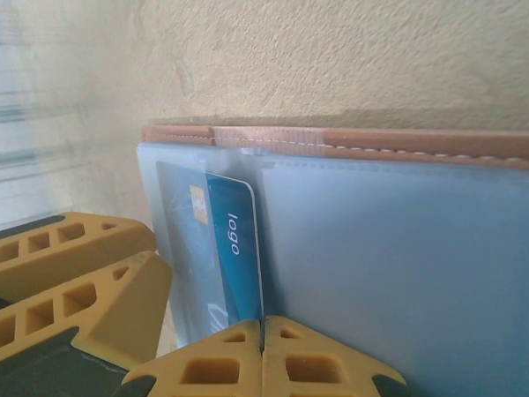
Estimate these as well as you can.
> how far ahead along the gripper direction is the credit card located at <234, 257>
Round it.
That'd be 0.01 meters.
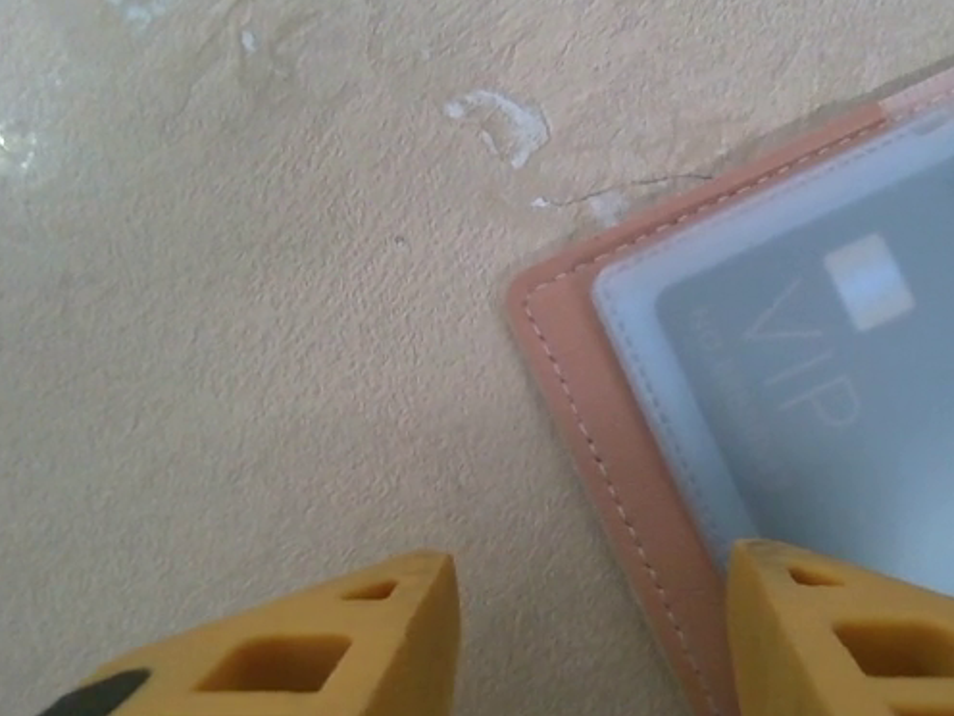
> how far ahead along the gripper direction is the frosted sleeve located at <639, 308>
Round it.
That'd be 0.02 meters.
